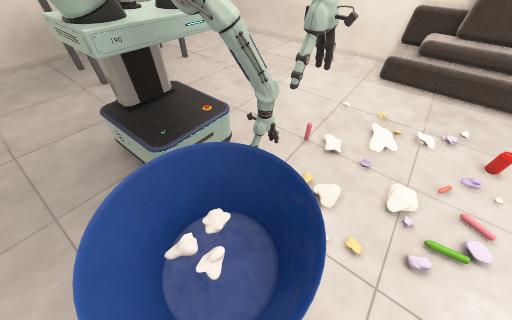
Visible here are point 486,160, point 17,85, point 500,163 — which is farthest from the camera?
point 17,85

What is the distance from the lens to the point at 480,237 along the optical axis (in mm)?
890

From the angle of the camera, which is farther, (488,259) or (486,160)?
(486,160)

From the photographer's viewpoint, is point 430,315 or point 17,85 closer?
point 430,315

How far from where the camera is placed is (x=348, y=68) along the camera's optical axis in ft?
7.193

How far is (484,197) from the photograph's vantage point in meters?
1.041

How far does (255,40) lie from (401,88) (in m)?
1.911

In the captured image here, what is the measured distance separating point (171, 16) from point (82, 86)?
1.590m

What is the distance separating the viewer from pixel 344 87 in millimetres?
1873

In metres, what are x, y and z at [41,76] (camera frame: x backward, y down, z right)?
(-1.879, -0.768, -1.974)

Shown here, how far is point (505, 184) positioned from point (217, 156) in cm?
153.9

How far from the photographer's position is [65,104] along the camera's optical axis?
5.108ft

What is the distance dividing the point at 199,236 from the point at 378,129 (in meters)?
1.269

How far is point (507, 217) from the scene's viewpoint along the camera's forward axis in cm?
96.3

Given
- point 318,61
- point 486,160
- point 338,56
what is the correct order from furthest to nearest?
point 338,56, point 486,160, point 318,61

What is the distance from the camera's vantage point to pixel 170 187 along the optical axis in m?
0.757

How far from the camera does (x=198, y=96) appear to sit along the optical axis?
3.849 feet

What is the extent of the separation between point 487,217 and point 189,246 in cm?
133.4

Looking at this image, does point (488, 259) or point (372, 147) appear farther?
point (372, 147)

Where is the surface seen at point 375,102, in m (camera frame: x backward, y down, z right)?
(-1.694, -0.477, 0.991)

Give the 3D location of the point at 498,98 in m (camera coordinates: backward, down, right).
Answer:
(-1.583, -0.477, 1.879)

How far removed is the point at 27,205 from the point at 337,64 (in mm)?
2684

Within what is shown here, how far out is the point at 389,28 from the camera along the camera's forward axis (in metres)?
2.153
